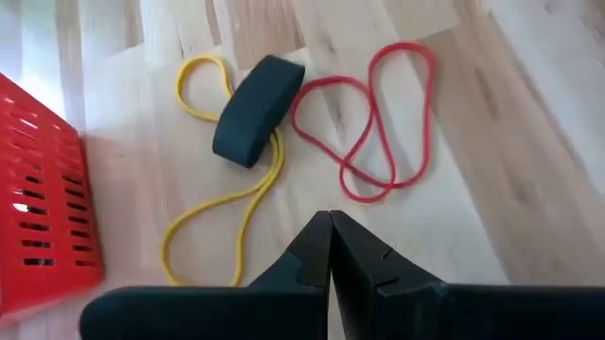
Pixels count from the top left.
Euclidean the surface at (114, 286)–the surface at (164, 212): 4 cm
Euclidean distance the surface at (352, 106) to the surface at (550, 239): 10 cm
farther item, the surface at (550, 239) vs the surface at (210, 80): the surface at (210, 80)
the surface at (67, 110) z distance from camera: 18 cm
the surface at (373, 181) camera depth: 13 cm
